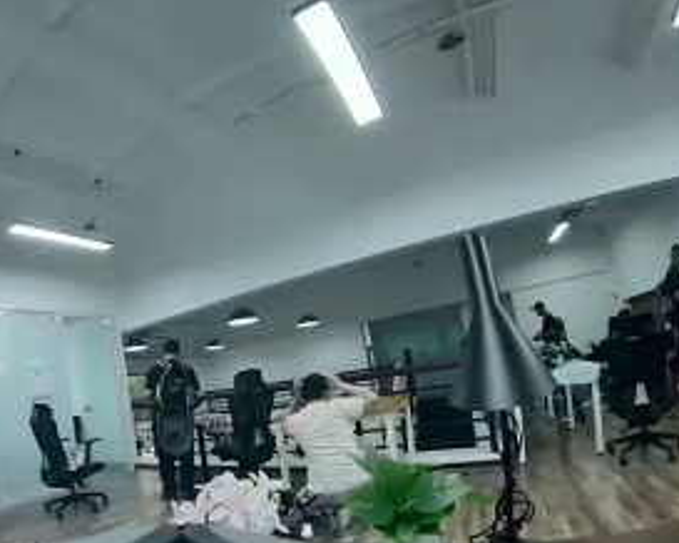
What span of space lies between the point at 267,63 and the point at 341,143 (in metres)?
1.326

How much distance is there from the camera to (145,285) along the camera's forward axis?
4.898 m

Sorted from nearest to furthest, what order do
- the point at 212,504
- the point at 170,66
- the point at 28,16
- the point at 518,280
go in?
the point at 212,504
the point at 28,16
the point at 170,66
the point at 518,280

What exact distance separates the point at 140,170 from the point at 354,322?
3.773 m

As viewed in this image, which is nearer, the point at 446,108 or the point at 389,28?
the point at 389,28

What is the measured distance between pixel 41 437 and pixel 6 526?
3.101 feet

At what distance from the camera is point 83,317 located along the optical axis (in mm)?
4300

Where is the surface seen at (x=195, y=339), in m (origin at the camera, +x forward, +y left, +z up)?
(5.588, 2.238, -1.055)

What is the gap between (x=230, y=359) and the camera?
5.531 metres

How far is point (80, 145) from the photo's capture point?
322.5 cm

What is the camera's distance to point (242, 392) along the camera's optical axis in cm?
308.2

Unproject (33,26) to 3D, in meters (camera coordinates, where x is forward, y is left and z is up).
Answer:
(1.930, 1.928, 1.907)

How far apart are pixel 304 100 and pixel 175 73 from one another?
129.0 centimetres

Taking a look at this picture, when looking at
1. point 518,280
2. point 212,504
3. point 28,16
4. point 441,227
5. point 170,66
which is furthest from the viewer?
point 518,280

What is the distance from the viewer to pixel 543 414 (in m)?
4.865

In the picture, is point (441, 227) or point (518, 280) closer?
point (441, 227)

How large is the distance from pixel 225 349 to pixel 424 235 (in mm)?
3456

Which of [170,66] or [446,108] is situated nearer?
[170,66]

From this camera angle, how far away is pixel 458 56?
3501 millimetres

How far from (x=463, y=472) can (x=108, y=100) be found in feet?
14.940

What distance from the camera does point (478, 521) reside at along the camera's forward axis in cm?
208.7

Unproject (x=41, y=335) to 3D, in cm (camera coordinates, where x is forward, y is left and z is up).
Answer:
(361.2, 363.1, -67.5)

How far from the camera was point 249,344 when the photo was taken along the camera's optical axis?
562.0 centimetres
